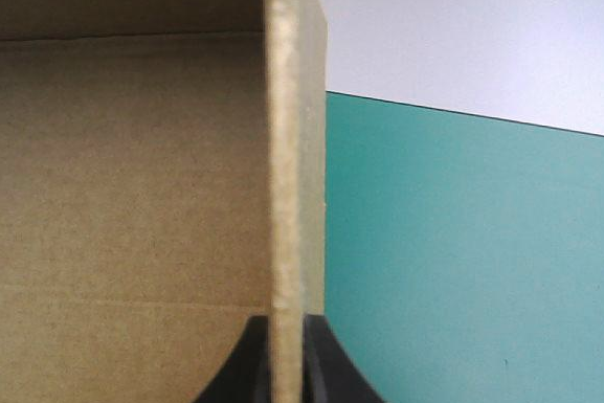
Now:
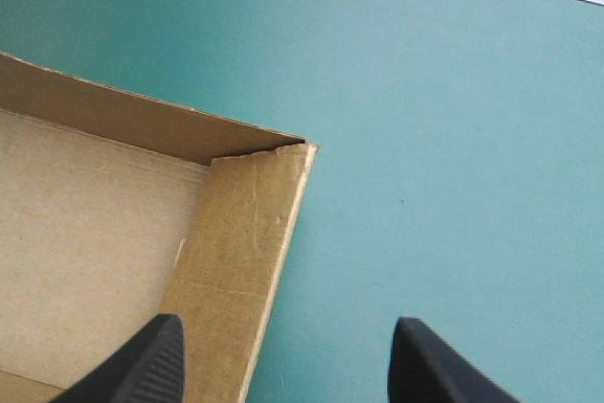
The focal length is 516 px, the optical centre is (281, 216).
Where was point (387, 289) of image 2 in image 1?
out of view
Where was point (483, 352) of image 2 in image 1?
out of view
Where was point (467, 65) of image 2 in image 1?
[586, 217]
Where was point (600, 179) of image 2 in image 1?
out of view
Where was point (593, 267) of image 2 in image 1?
out of view
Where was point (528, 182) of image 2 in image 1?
out of view
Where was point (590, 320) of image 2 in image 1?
out of view
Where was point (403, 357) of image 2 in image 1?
on the gripper
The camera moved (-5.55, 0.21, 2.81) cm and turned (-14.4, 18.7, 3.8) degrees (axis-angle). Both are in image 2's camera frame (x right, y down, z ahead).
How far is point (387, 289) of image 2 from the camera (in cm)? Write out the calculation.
Match in image 1: out of view, so can't triangulate
Estimated depth ≈ 37.0 cm
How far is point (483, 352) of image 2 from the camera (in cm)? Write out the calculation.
Match in image 1: out of view, so can't triangulate
Estimated depth ≈ 36.0 cm
